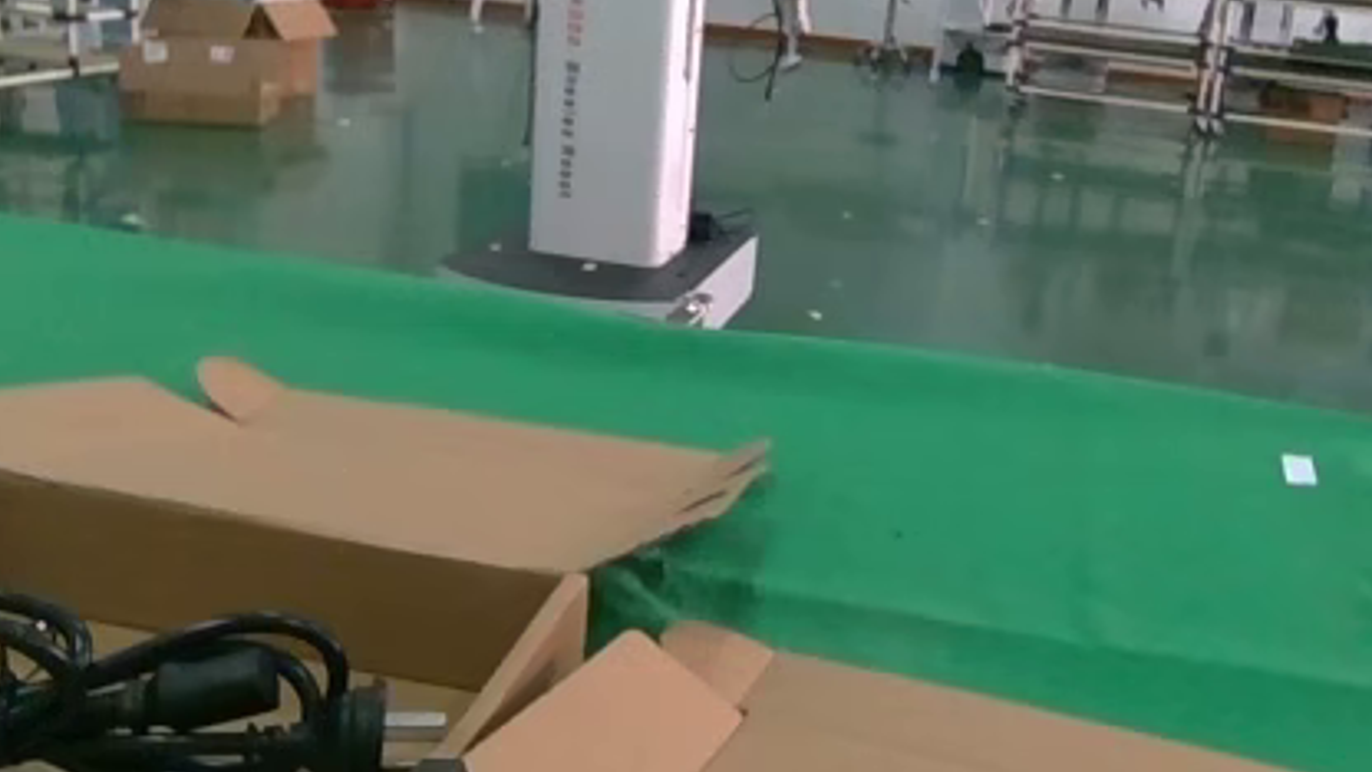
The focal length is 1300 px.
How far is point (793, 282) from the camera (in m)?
3.507
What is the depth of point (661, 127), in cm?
256.7
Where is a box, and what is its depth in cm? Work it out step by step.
Location: (212, 61)
Opposite edges: (124, 55), (318, 64)
Size in the image = √((318 − 124)² + (64 − 55)²) = 194 px
Physical size ≈ 70.8 cm
Distance from the camera = focal length × physical size / size in the image = 1300 × 70.8 / 194 = 474.4 cm
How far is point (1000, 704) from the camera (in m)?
0.468
